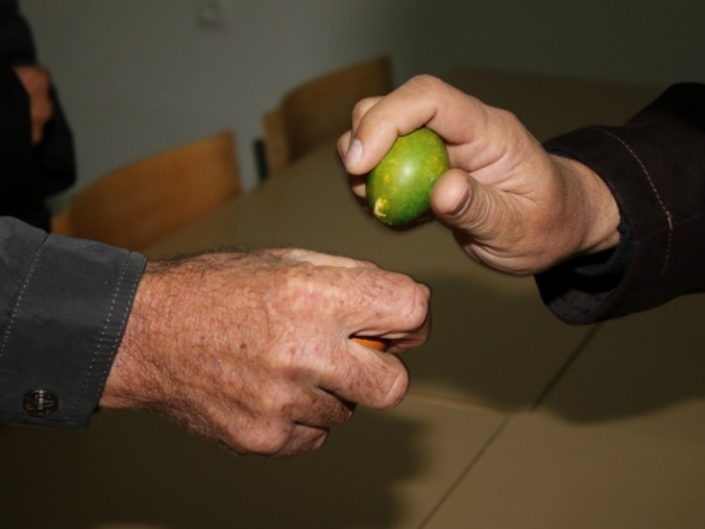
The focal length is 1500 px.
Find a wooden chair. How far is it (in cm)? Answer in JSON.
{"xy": [154, 195], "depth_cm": 285.2}
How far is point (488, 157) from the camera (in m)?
1.870
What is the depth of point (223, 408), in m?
1.745
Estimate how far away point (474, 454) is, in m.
2.025
